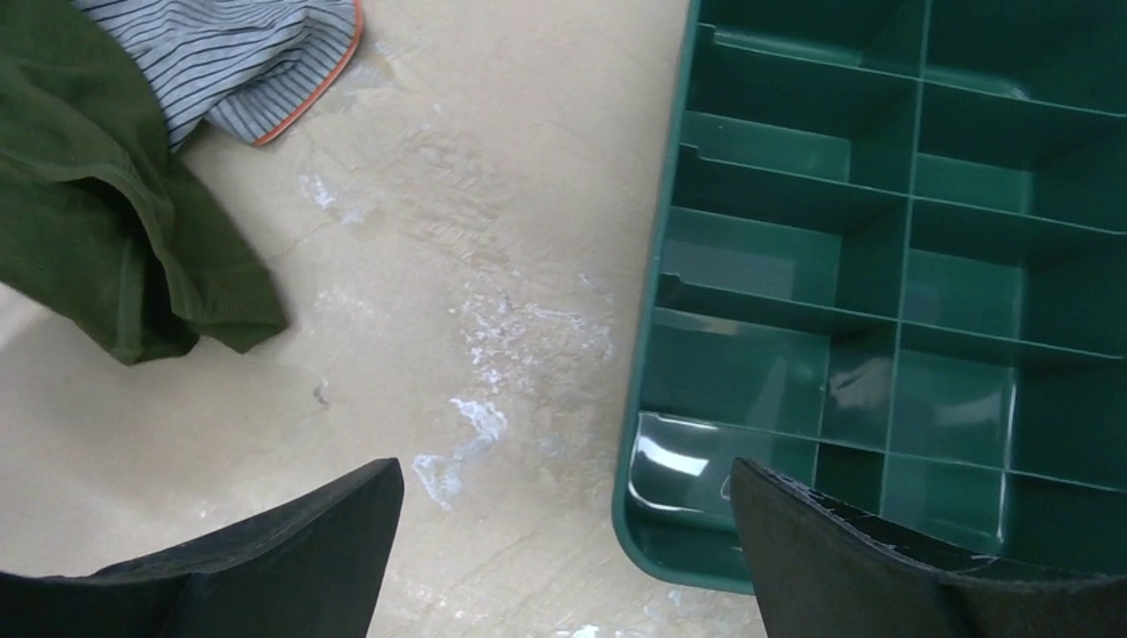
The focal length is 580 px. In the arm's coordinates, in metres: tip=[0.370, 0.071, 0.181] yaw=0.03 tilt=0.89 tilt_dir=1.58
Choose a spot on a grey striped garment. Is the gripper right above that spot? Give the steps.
Grey striped garment: at (241, 59)
Going straight down, the gripper lands at: (555, 441)
Error right in the image ≈ -0.168 m
Error up in the image ≈ 0.202 m
Image right, in the arm's axes = (cos(yaw), sin(yaw)) = (cos(0.03), sin(0.03)) = (1.000, 0.030)
Image up, in the arm's axes = (-sin(yaw), cos(yaw)) = (-0.030, 1.000)
Move = error right · image right + error up · image up = -0.168 · (1.000, 0.030) + 0.202 · (-0.030, 1.000) = (-0.174, 0.197) m
New position = tip + move = (0.370, 0.071) + (-0.174, 0.197) = (0.196, 0.268) m
Length of the move = √((-0.174)² + 0.197²) = 0.263 m
Lined up (within 0.02 m)? 0.263 ≥ 0.02, so no
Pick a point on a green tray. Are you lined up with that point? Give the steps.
Green tray: at (881, 348)
Going straight down, the gripper lands at: (555, 441)
Error right in the image ≈ 0.153 m
Error up in the image ≈ 0.043 m
Image right, in the arm's axes = (cos(yaw), sin(yaw)) = (cos(0.03), sin(0.03)) = (1.000, 0.030)
Image up, in the arm's axes = (-sin(yaw), cos(yaw)) = (-0.030, 1.000)
Move = error right · image right + error up · image up = 0.153 · (1.000, 0.030) + 0.043 · (-0.030, 1.000) = (0.152, 0.048) m
New position = tip + move = (0.370, 0.071) + (0.152, 0.048) = (0.522, 0.119) m
Length of the move = √(0.152² + 0.048²) = 0.159 m
Lined up (within 0.02 m)? 0.159 ≥ 0.02, so no
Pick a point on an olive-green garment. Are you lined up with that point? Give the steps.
Olive-green garment: at (126, 253)
Going straight down, the gripper lands at: (555, 441)
Error right in the image ≈ -0.207 m
Error up in the image ≈ 0.092 m
Image right, in the arm's axes = (cos(yaw), sin(yaw)) = (cos(0.03), sin(0.03)) = (1.000, 0.030)
Image up, in the arm's axes = (-sin(yaw), cos(yaw)) = (-0.030, 1.000)
Move = error right · image right + error up · image up = -0.207 · (1.000, 0.030) + 0.092 · (-0.030, 1.000) = (-0.210, 0.086) m
New position = tip + move = (0.370, 0.071) + (-0.210, 0.086) = (0.160, 0.157) m
Length of the move = √((-0.210)² + 0.086²) = 0.227 m
Lined up (within 0.02 m)? 0.227 ≥ 0.02, so no
